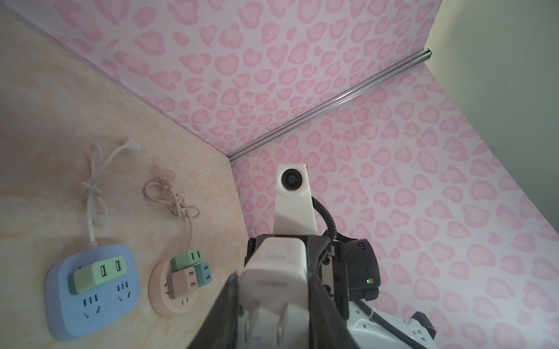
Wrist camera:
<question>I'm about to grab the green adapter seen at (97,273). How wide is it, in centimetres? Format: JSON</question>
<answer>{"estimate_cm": 2.7}</answer>
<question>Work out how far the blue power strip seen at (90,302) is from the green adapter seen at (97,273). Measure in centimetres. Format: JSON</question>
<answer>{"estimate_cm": 5.9}</answer>
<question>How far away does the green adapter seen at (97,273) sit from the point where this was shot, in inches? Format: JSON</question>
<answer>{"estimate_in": 9.3}</answer>
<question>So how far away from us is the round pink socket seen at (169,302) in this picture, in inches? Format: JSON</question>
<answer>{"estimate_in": 14.0}</answer>
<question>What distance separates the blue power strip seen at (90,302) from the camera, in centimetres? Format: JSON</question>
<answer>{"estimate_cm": 25.8}</answer>
